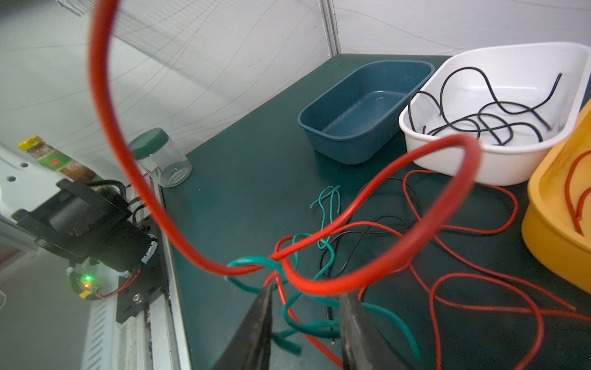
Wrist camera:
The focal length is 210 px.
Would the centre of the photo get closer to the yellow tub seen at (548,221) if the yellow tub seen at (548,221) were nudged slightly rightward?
No
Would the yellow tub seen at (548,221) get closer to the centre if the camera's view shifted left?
No
